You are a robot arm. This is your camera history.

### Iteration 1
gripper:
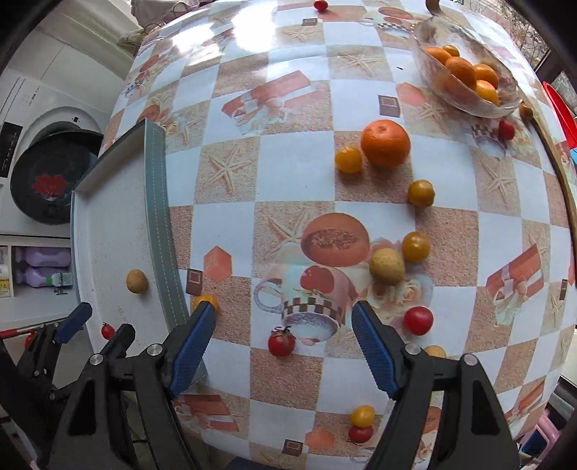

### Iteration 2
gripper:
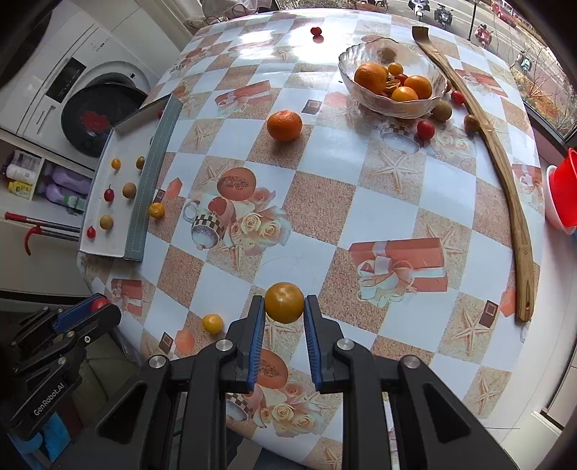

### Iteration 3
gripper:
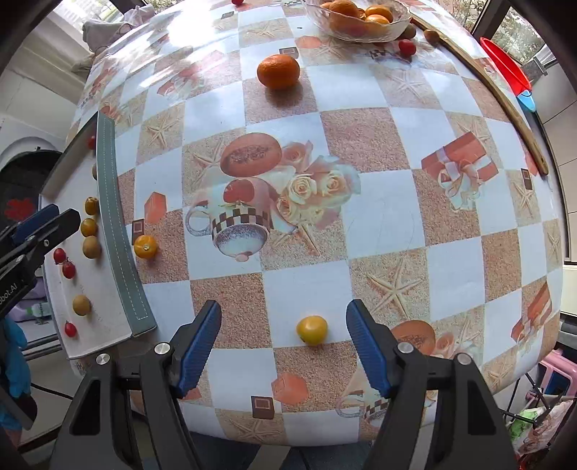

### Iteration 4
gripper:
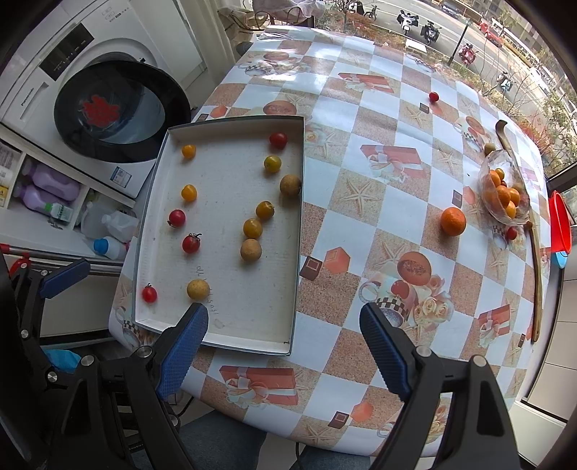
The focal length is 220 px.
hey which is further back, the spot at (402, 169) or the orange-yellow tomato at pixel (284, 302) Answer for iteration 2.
The spot at (402, 169).
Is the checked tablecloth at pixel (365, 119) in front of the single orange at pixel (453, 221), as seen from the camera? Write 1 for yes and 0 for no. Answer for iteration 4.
0
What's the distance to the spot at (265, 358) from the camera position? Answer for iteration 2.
20.5 cm.
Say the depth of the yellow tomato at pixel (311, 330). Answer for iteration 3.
14.7 cm.
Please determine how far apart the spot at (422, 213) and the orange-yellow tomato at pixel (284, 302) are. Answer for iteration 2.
16.4 cm.
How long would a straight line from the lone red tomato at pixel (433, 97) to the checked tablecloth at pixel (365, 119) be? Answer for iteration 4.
17.8 cm.
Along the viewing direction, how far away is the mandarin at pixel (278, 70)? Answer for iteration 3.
14.4 cm.
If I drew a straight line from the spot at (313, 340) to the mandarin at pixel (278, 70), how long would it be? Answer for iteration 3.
21.5 cm.
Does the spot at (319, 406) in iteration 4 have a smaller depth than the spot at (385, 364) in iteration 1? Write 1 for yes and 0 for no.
0
